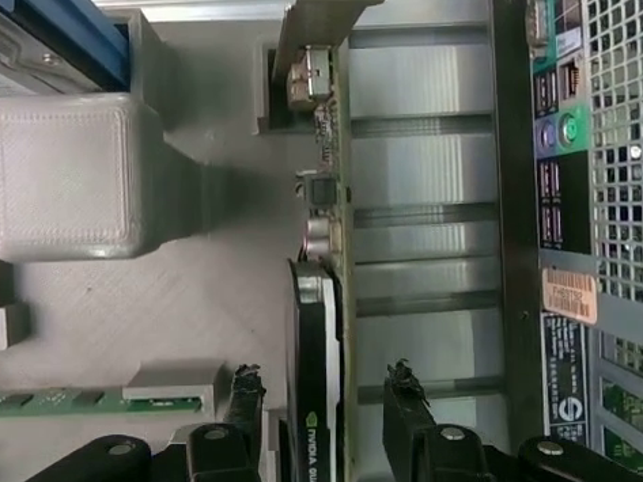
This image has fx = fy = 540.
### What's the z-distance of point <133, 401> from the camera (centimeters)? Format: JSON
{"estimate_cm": 20.9}

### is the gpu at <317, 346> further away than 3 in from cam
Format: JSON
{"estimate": true}

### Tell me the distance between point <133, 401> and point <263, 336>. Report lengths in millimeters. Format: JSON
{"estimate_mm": 59}

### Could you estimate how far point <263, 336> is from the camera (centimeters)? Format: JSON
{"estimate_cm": 23.3}

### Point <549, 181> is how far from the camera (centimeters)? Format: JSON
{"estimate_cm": 21.5}

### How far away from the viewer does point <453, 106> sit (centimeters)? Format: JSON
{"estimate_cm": 23.9}

